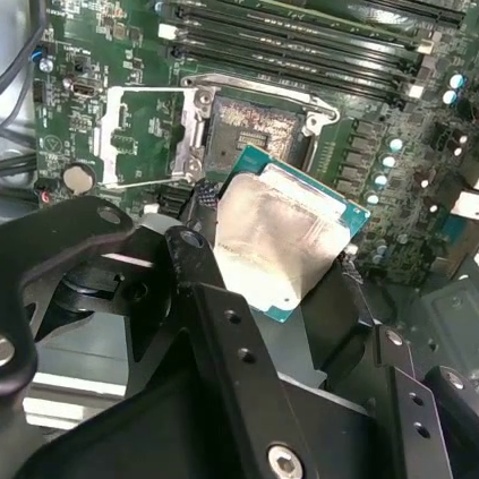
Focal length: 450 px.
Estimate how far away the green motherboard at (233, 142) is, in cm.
30.1
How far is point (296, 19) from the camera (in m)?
0.26
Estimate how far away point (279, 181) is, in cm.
13.4
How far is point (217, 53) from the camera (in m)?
0.27
